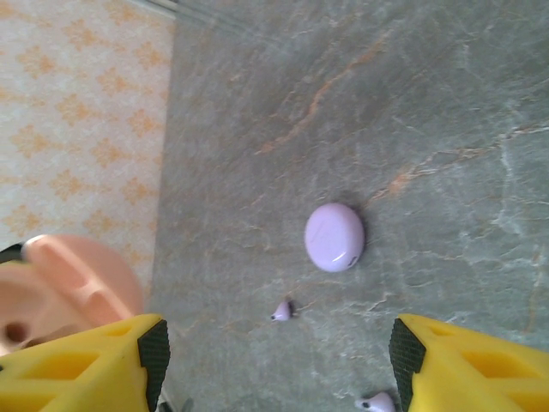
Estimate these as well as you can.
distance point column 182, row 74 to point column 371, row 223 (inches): 19.6
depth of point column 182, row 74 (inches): 23.4
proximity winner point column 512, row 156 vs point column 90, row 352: point column 90, row 352
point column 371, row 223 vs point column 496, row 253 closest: point column 496, row 253
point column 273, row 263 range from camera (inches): 12.7
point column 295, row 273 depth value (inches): 11.6
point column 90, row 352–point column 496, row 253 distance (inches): 6.9
